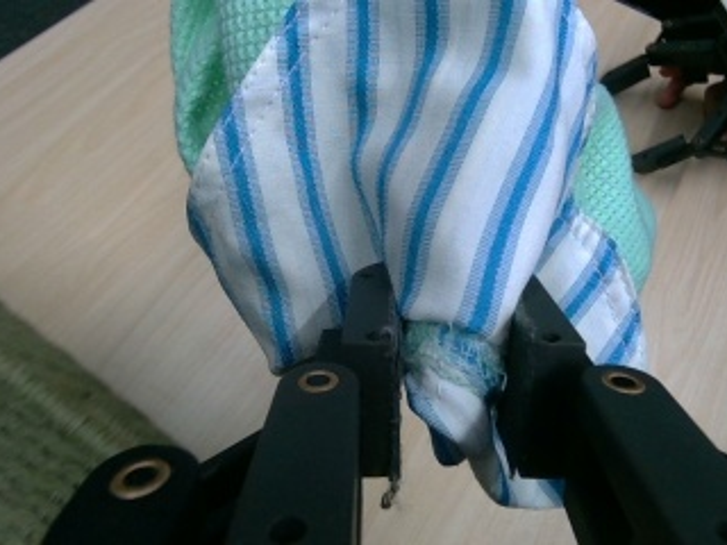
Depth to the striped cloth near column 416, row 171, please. 84 millimetres
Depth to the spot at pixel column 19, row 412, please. 280 millimetres
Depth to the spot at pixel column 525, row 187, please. 80 millimetres
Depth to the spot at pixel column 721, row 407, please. 303 millimetres
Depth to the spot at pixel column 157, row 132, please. 374 millimetres
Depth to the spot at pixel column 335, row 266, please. 99 millimetres
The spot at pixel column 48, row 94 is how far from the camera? 384 millimetres
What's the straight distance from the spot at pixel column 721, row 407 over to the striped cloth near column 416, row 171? 331 millimetres
